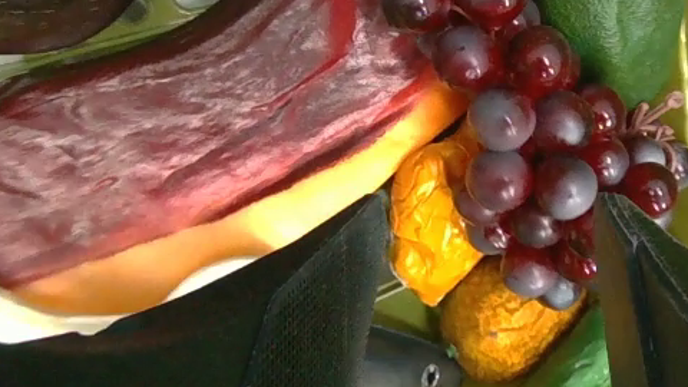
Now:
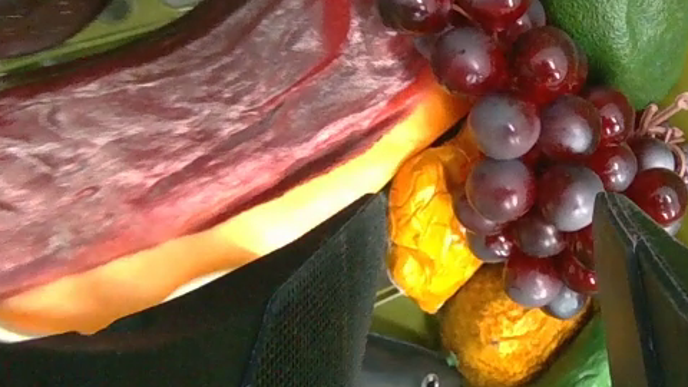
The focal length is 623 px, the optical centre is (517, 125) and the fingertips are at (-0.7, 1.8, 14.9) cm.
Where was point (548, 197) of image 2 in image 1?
[543, 187]
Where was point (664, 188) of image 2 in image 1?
[655, 181]
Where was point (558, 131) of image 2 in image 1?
[553, 124]
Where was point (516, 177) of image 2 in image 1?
[513, 167]
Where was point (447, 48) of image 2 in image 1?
[448, 45]
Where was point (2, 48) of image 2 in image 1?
[34, 42]
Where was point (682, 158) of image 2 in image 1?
[673, 155]
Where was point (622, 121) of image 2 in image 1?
[614, 117]
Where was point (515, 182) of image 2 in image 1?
[512, 173]
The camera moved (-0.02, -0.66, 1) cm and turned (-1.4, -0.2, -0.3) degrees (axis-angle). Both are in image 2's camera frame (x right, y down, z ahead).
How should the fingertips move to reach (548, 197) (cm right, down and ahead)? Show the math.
Same point in image 1: (543, 187)
Lens distortion: small
Corrected for the turn = (543, 187) rotated by (1.4, 0.2, 0.3) degrees = (545, 172)
Shift in y = 172 - 197 = -25 px
Pixels from centre = 172 - 125 = 47 px
Depth = (focal length * move down - pixels from centre * move ahead) / shift = (623 * (-0.66) - 47 * 1) / (-25) = (-411.18 - 47) / (-25) = -458.18 / (-25) = 18.3 cm
Right of the camera = (x - centre x) * depth / focal length = (548 - 517) * 18.3 / 623 = 0.9 cm
Down from the camera = (y - centre y) * depth / focal length = (197 - 125) * 18.3 / 623 = 2.1 cm
From the fingertips = (right, down, depth) - fingertips = (0.9, 2.1, 18.3) - (-0.7, 1.8, 14.9) = (1.6, 0.3, 3.4) cm
Between the fingers? no
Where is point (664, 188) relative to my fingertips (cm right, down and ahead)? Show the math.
Same point in image 1: (655, 181)
Lens distortion: small
Corrected for the turn = (655, 181) rotated by (1.4, 0.2, 0.3) degrees = (657, 166)
Shift in y = 166 - 188 = -22 px
Pixels from centre = 166 - 125 = 41 px
Depth = (focal length * move down - pixels from centre * move ahead) / shift = (623 * (-0.66) - 41 * 1) / (-22) = (-411.18 - 41) / (-22) = -452.18 / (-22) = 20.6 cm
Right of the camera = (x - centre x) * depth / focal length = (664 - 517) * 20.6 / 623 = 4.9 cm
Down from the camera = (y - centre y) * depth / focal length = (188 - 125) * 20.6 / 623 = 2.1 cm
From the fingertips = (right, down, depth) - fingertips = (4.9, 2.1, 20.6) - (-0.7, 1.8, 14.9) = (5.6, 0.3, 5.7) cm
Between the fingers? no
